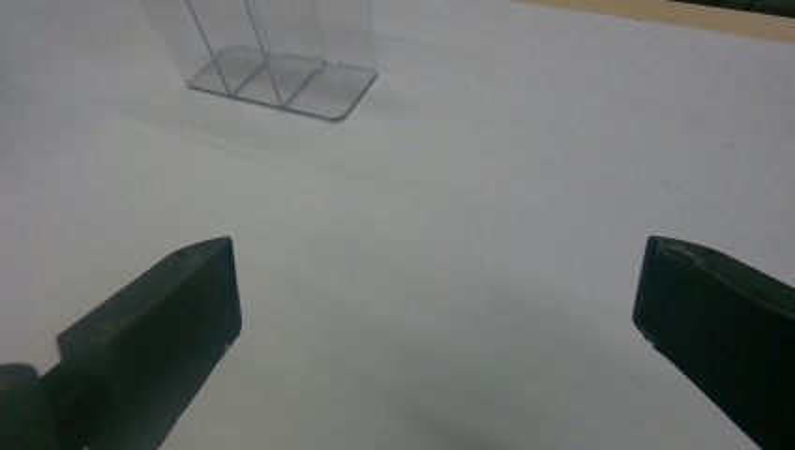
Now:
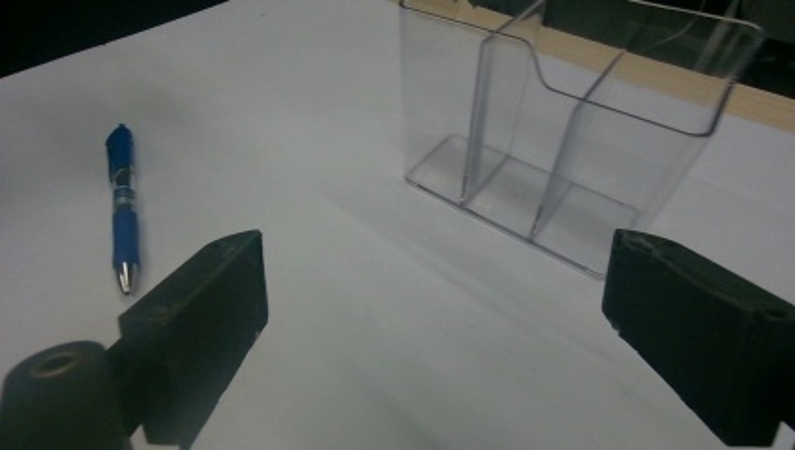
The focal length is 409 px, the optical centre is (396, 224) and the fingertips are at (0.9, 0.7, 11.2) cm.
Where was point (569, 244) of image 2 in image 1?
[314, 104]
